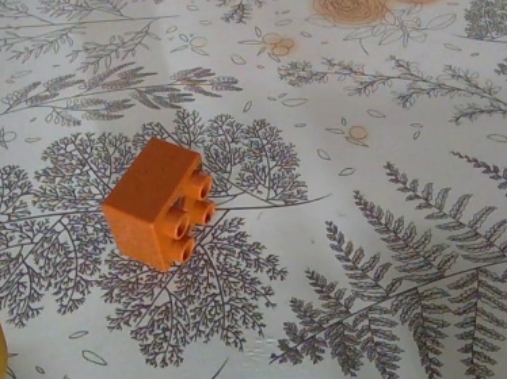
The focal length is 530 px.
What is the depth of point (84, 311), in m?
0.17
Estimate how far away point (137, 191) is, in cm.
16.8
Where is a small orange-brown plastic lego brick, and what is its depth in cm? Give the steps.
Position in the image: (157, 201)
Opposite edges: (131, 257), (190, 150)
Size in pixels = √((190 − 131)² + (257 − 150)²) = 122 px
Physical size ≈ 4.2 cm
Distance from the camera = focal length × physical size ÷ size in pixels = 530 × 4.2 ÷ 122 = 18.2 cm
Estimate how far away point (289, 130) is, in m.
0.23
